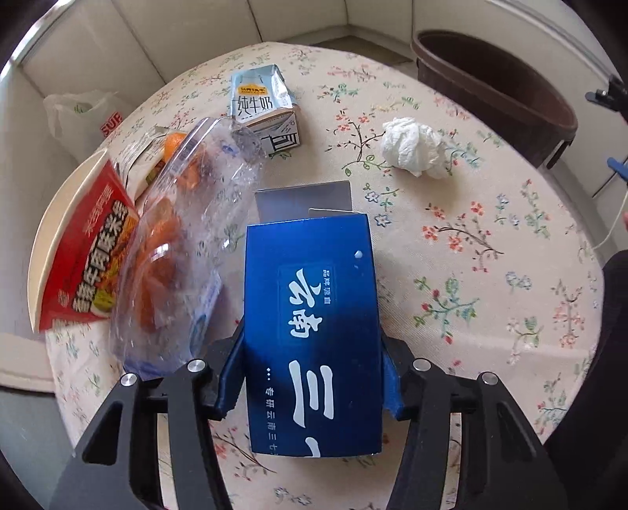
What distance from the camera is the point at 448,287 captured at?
127 millimetres

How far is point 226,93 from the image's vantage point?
9.48 inches

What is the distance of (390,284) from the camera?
0.134 meters

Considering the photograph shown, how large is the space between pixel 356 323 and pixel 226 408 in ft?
0.184

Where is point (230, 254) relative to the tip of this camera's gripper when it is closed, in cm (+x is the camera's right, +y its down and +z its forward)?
(-5.3, -3.9, 2.9)

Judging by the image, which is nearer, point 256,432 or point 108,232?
point 256,432

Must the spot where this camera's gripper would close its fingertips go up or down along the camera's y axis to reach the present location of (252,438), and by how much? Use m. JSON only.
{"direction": "down", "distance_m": 0.040}

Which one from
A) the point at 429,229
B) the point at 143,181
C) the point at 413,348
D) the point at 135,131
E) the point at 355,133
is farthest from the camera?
the point at 135,131

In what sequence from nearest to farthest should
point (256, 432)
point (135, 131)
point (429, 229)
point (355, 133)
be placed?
point (256, 432), point (429, 229), point (355, 133), point (135, 131)

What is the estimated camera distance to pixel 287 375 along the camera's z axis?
86mm

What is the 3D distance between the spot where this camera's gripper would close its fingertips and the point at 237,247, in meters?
0.072

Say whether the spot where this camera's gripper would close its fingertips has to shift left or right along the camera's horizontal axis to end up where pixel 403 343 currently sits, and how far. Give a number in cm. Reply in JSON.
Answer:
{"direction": "right", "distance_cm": 3.8}

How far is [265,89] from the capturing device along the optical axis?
7.32 inches

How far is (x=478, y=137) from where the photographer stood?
0.159 metres

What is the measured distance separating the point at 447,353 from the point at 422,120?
0.189 meters

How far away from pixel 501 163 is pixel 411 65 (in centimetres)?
82.1

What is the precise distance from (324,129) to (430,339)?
0.584 ft

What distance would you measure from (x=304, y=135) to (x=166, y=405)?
0.204m

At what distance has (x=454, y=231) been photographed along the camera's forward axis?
0.450 feet

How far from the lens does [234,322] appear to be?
143 mm

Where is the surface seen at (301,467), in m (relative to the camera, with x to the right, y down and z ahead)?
(-0.005, 0.122, 0.104)

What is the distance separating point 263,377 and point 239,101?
209 millimetres

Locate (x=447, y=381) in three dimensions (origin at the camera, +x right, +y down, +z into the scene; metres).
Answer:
(0.046, 0.040, 0.063)

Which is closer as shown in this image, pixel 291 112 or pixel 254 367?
pixel 254 367

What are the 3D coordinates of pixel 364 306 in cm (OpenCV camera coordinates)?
(2.1, 1.8, 9.0)

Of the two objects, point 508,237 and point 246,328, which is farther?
point 508,237

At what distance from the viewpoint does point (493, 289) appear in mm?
120
